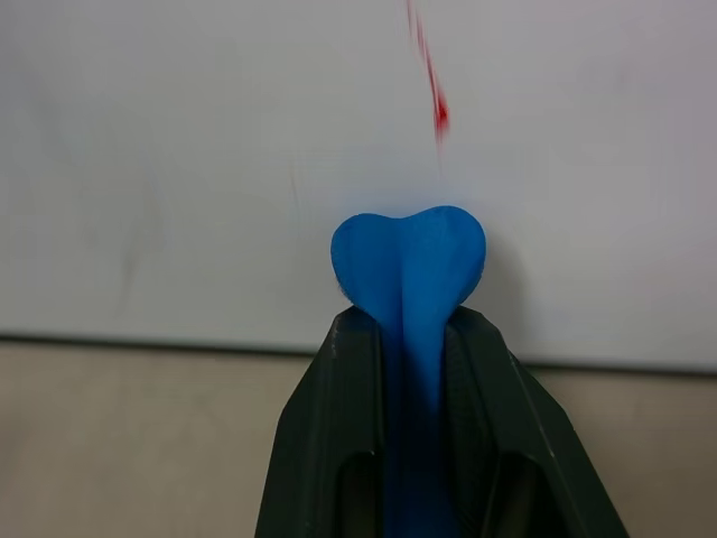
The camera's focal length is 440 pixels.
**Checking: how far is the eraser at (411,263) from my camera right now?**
9 cm

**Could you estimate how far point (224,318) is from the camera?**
13 cm

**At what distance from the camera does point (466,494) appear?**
7 cm

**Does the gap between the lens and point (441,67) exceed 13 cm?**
no

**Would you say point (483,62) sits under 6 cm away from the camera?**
no

